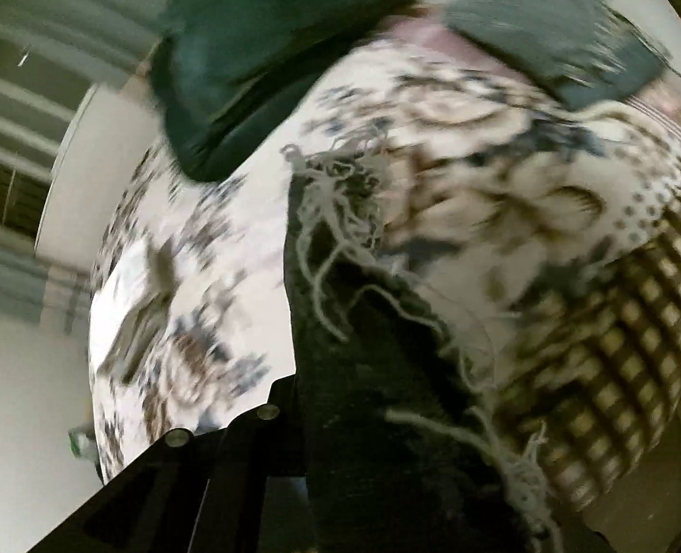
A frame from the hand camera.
Query: Looking from the camera, how much further away is the spot at 87,297 than the spot at 97,146?
[A] 90 cm [B] 172 cm [C] 331 cm [D] 47 cm
Result: [D]
Query: Is the spot at 114,72 out past 200 cm from the camera?
[A] No [B] Yes
Result: [A]
Query: need distance the spot at 146,102 to the spot at 87,297
[A] 83 cm [B] 143 cm [C] 246 cm [D] 49 cm
Result: [B]
Query: How much distance separates the camera from the spot at 88,213?
[A] 53 cm [B] 131 cm [C] 83 cm [D] 206 cm
Result: [B]
Query: i need the depth for the spot at 146,102
[A] 109 cm [B] 358 cm [C] 162 cm [D] 241 cm
Result: [A]
Query: Find the distance between the spot at 86,314 and the spot at 97,146.
[A] 64 cm [B] 131 cm [C] 268 cm
Result: [B]
Query: distance from camera to the spot at 86,314?
[A] 281 cm [B] 163 cm
Result: [B]
